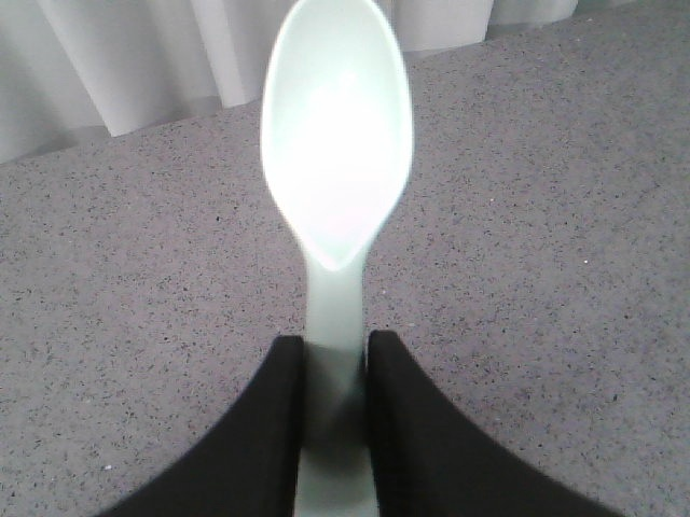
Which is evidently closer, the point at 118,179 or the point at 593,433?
the point at 593,433

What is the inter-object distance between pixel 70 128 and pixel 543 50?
530 mm

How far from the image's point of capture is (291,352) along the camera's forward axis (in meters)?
0.11

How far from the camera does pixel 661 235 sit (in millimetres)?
475

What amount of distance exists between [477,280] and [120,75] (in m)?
0.39

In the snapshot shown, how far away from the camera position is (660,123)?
1.781 feet

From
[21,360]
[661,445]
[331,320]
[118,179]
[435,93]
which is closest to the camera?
[331,320]

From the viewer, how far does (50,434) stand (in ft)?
1.35

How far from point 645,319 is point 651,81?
28.4 cm

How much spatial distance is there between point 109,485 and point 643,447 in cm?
38.4

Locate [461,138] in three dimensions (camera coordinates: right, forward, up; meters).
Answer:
(0.130, 0.544, 0.100)

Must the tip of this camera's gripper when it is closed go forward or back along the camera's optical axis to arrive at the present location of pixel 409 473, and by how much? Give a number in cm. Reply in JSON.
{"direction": "back", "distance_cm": 4.7}

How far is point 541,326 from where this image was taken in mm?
436

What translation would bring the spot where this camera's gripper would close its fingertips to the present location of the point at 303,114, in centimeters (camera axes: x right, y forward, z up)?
(-0.8, 2.7, 6.4)

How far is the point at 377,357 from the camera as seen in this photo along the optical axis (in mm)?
105

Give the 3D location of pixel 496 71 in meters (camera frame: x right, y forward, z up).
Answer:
(0.179, 0.592, 0.182)

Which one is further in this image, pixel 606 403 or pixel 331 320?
pixel 606 403

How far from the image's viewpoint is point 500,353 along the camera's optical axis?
1.400ft

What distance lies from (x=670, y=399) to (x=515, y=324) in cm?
11.9

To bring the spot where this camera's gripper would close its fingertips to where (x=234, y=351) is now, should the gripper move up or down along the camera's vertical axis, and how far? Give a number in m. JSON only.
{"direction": "down", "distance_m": 0.063}

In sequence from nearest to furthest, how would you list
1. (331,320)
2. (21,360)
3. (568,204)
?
(331,320)
(21,360)
(568,204)

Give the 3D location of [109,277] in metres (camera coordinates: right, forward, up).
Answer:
(-0.199, 0.478, -0.036)

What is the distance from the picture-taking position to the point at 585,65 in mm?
591

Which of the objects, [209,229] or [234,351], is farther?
[209,229]

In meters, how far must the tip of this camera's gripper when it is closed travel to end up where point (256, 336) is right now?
0.33

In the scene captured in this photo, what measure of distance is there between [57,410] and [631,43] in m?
0.68

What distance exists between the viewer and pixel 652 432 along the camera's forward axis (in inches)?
15.38
